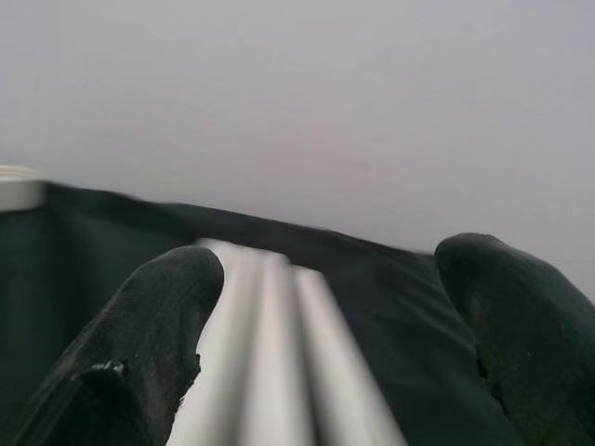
Question: Along the viewing direction, how far away is the spot @ (x=270, y=371)?
Answer: approx. 20.3 centimeters

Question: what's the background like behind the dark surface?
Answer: it's a plain, pale grey area that looks blurry.

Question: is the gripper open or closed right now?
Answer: it's open, with a wide gap between the two dark fingers.

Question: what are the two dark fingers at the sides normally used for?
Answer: gripping and holding things

